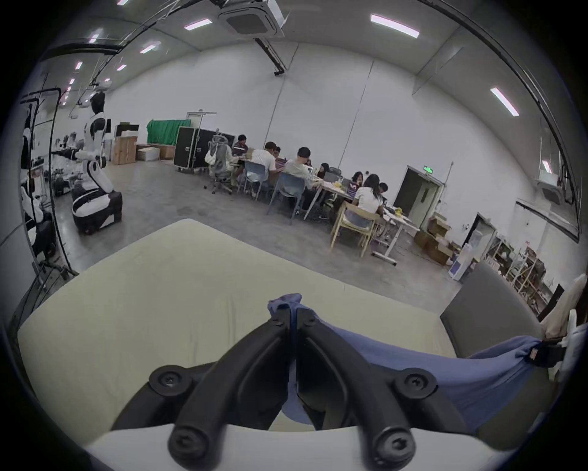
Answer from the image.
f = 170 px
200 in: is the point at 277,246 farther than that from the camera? no
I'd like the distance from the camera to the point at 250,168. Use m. 2.892 m
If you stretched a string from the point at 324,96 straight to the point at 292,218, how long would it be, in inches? 153.1 in
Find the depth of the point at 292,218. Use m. 3.041 m
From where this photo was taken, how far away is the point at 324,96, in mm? 3904 mm
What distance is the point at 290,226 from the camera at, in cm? 284.9 cm
